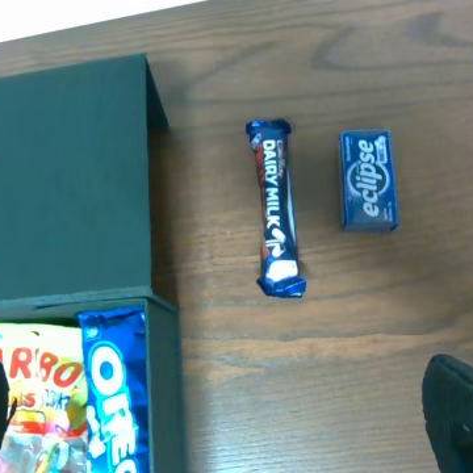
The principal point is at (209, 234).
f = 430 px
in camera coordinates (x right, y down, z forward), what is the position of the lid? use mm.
(-129, -1, 285)
